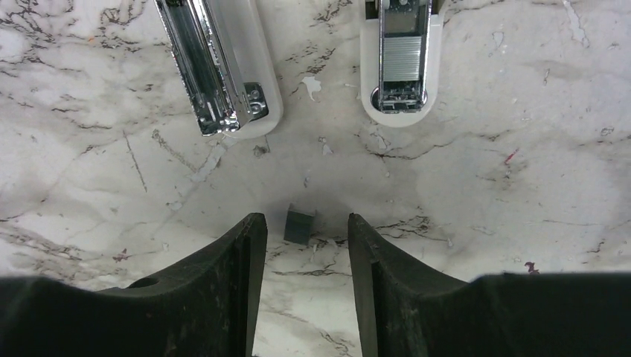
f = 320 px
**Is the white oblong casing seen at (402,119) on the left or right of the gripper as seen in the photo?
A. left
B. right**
B

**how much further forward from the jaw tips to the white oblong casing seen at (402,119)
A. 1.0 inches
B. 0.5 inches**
B

